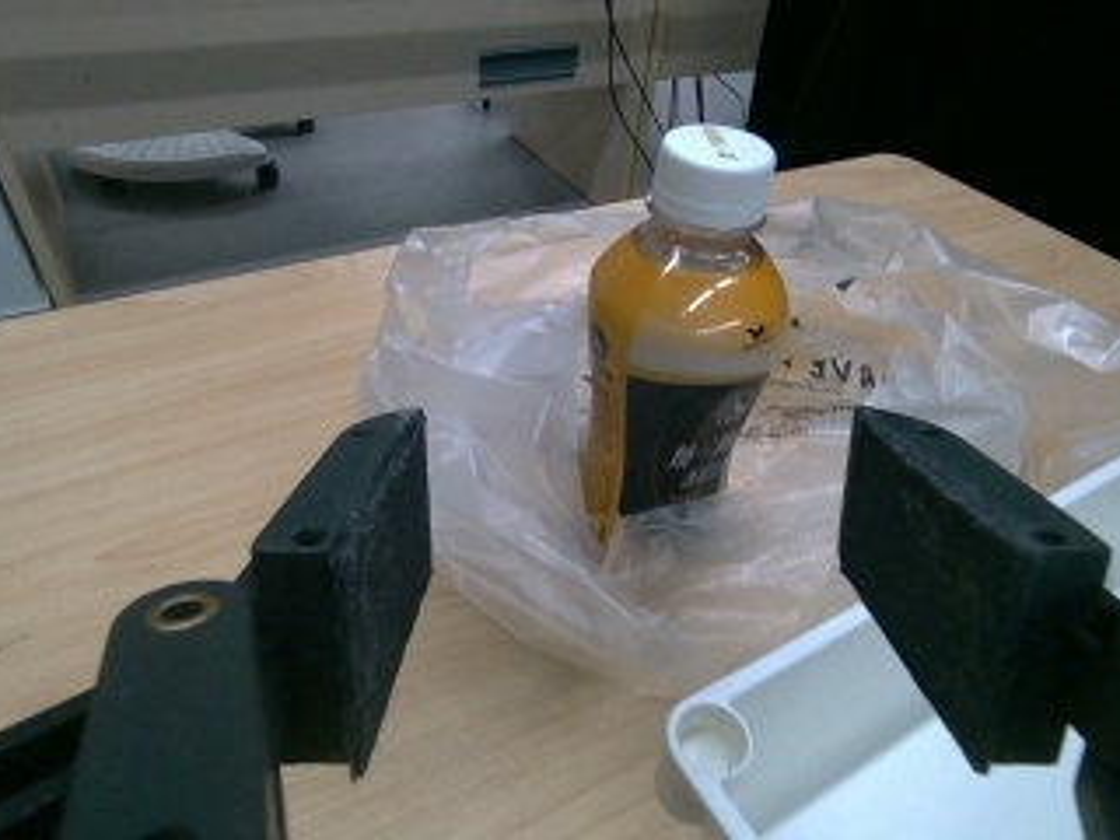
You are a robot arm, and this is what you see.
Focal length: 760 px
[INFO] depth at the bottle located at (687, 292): 19.7 cm
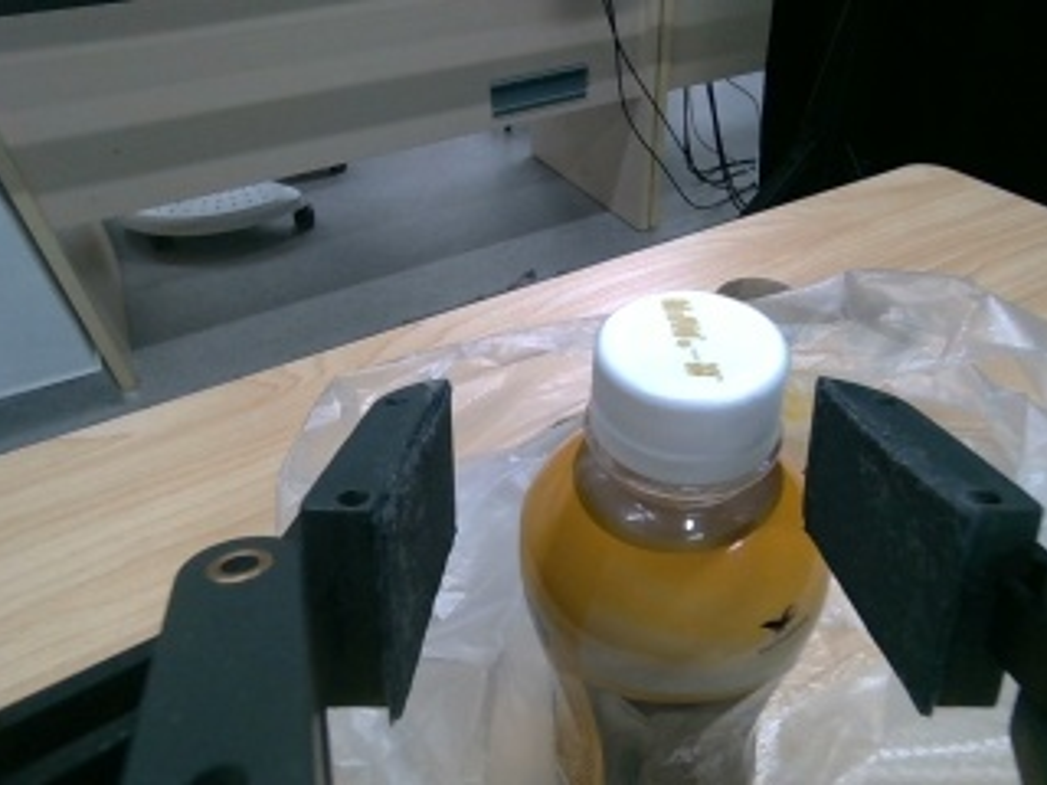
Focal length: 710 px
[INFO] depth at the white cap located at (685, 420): 10.0 cm
